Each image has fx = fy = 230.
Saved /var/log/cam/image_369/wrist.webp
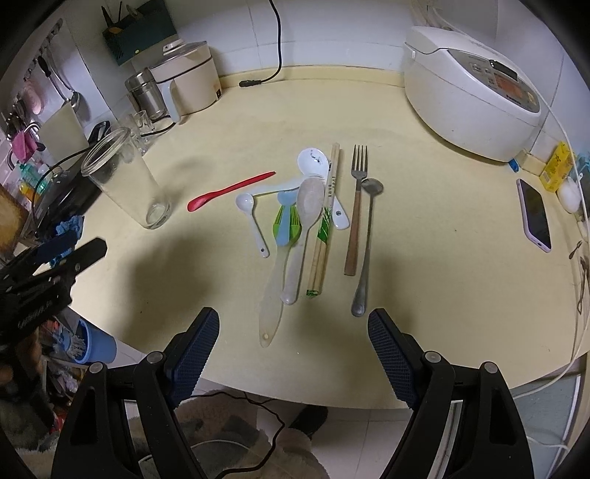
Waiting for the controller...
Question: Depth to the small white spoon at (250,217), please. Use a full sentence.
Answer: The image puts the small white spoon at (250,217) at a depth of 289 mm.

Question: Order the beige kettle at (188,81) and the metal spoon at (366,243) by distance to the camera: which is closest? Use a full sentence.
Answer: Between the beige kettle at (188,81) and the metal spoon at (366,243), the one more in the foreground is the metal spoon.

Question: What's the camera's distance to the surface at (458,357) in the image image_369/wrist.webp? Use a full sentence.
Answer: The camera sees the surface at (458,357) in the image image_369/wrist.webp at a depth of 172 mm.

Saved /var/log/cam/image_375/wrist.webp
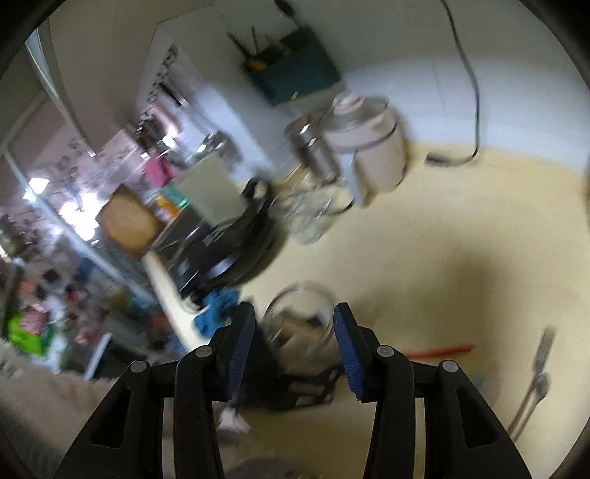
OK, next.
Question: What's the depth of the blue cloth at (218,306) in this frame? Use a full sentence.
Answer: In this image, the depth of the blue cloth at (218,306) is roughly 476 mm.

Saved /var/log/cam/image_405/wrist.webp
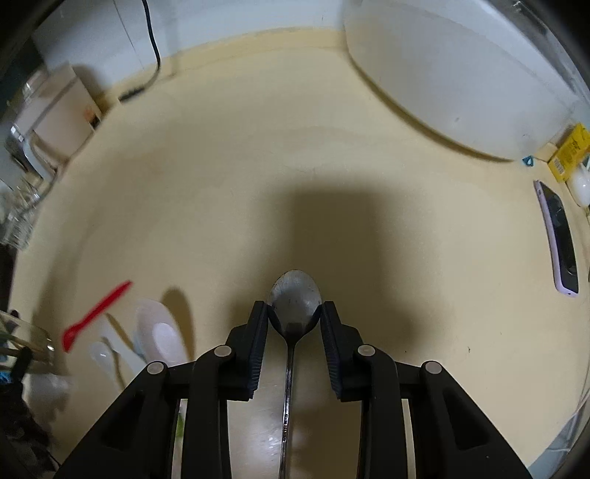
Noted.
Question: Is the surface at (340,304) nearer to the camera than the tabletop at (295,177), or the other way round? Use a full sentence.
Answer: Of the tabletop at (295,177) and the surface at (340,304), the shallower in depth is the surface at (340,304).

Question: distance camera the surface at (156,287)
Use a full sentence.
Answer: Along the camera's viewing axis, the surface at (156,287) is 159 mm out.

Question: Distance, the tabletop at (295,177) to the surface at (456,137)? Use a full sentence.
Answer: Between the tabletop at (295,177) and the surface at (456,137), the distance is 151 mm.

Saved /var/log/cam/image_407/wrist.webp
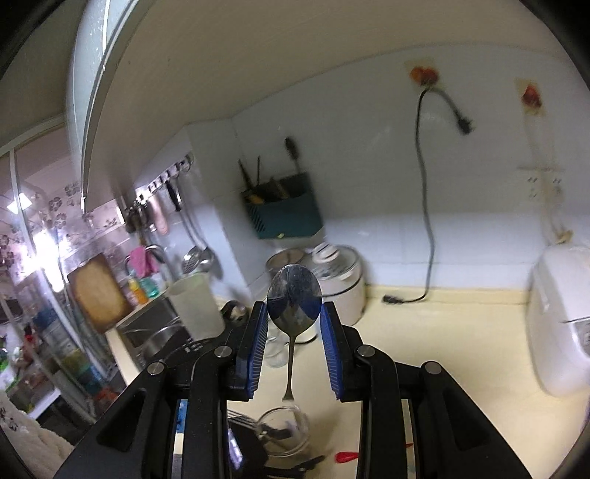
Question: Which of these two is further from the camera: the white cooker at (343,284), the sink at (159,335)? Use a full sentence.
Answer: Out of the white cooker at (343,284) and the sink at (159,335), the one further from the camera is the sink.

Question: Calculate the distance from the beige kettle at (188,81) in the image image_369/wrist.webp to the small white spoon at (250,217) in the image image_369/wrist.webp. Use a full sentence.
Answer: distance from the beige kettle at (188,81) in the image image_369/wrist.webp to the small white spoon at (250,217) in the image image_369/wrist.webp is roughly 446 mm

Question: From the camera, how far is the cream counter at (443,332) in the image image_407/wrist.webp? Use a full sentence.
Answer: Measured from the camera, the cream counter at (443,332) in the image image_407/wrist.webp is 453 mm away.

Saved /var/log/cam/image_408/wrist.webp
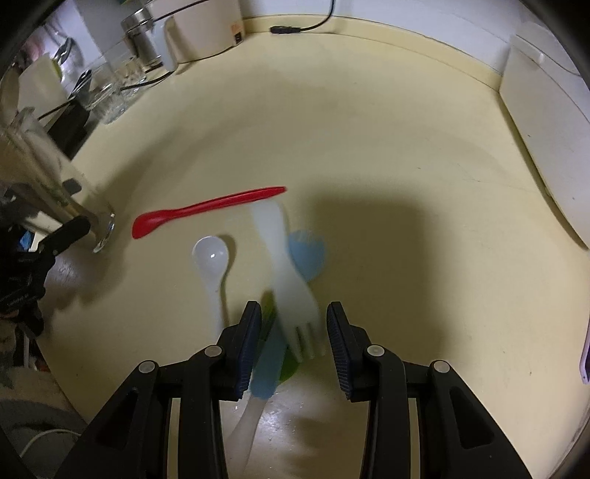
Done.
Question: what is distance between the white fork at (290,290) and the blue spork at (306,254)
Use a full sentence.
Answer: The distance from the white fork at (290,290) to the blue spork at (306,254) is 26 mm.

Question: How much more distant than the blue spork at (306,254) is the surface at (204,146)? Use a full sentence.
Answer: The range offset of the surface at (204,146) beyond the blue spork at (306,254) is 48 mm.

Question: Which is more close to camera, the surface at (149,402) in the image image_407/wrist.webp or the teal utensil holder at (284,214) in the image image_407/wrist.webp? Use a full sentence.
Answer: For the surface at (149,402) in the image image_407/wrist.webp versus the teal utensil holder at (284,214) in the image image_407/wrist.webp, closer to the camera is the surface at (149,402) in the image image_407/wrist.webp.

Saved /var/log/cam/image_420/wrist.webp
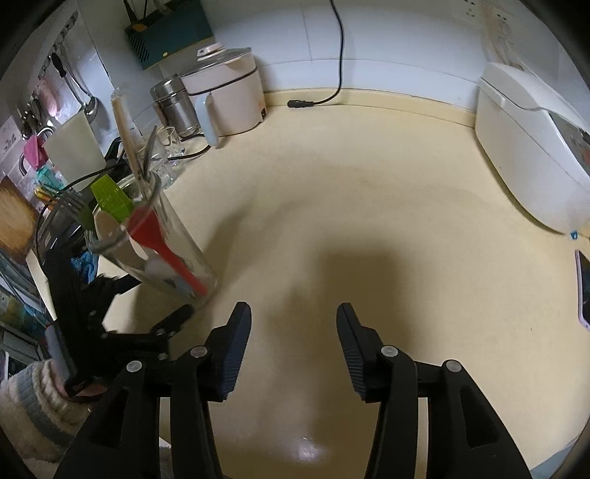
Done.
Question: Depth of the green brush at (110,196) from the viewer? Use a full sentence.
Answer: Relative to the camera, the green brush at (110,196) sits at a depth of 144 mm.

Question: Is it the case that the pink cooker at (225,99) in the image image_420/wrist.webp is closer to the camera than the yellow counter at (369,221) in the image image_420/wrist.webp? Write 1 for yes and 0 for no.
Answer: 0

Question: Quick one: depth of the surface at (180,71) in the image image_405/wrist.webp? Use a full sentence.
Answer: Along the camera's viewing axis, the surface at (180,71) in the image image_405/wrist.webp is 302 mm out.

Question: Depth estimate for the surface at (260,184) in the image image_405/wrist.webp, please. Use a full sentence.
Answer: The distance between the lens and the surface at (260,184) in the image image_405/wrist.webp is 183 mm.

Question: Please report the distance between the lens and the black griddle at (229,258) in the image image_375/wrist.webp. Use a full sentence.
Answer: The depth of the black griddle at (229,258) in the image image_375/wrist.webp is 473 mm.

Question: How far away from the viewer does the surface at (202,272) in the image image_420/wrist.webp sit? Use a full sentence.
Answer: Along the camera's viewing axis, the surface at (202,272) in the image image_420/wrist.webp is 230 mm out.

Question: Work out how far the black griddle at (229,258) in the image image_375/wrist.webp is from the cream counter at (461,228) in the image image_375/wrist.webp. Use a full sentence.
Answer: Going straight from the black griddle at (229,258) in the image image_375/wrist.webp to the cream counter at (461,228) in the image image_375/wrist.webp covers 469 mm.

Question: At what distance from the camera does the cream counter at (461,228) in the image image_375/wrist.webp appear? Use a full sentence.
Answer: The depth of the cream counter at (461,228) in the image image_375/wrist.webp is 327 mm.

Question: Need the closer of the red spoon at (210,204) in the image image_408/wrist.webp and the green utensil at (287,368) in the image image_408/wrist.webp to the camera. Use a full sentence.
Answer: Between the red spoon at (210,204) in the image image_408/wrist.webp and the green utensil at (287,368) in the image image_408/wrist.webp, the one more in the foreground is the green utensil.

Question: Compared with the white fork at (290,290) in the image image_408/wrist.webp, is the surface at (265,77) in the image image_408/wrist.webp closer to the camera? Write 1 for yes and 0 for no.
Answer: 0

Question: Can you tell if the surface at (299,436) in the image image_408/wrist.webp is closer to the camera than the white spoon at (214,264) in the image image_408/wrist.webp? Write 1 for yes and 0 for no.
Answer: 1

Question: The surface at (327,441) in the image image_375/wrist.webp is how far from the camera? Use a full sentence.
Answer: The surface at (327,441) in the image image_375/wrist.webp has a depth from the camera of 234 mm.

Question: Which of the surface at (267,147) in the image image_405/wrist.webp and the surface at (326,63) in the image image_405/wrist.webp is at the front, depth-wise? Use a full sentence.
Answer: Depth-wise, of the surface at (267,147) in the image image_405/wrist.webp and the surface at (326,63) in the image image_405/wrist.webp, the nearer is the surface at (267,147) in the image image_405/wrist.webp.

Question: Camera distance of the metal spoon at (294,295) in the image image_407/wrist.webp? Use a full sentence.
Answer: Measured from the camera, the metal spoon at (294,295) in the image image_407/wrist.webp is 124 mm away.

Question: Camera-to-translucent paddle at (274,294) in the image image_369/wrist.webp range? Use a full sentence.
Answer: The translucent paddle at (274,294) in the image image_369/wrist.webp is at a depth of 238 mm.

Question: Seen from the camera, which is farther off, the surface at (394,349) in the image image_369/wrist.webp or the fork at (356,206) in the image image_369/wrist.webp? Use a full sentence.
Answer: When the surface at (394,349) in the image image_369/wrist.webp and the fork at (356,206) in the image image_369/wrist.webp are compared by camera distance, the farther is the fork at (356,206) in the image image_369/wrist.webp.

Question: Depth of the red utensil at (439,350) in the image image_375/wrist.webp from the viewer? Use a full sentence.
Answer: From the lens, the red utensil at (439,350) in the image image_375/wrist.webp is about 243 mm away.

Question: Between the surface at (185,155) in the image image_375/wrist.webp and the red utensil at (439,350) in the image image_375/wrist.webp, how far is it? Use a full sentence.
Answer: The actual distance between the red utensil at (439,350) in the image image_375/wrist.webp and the surface at (185,155) in the image image_375/wrist.webp is close to 1125 mm.

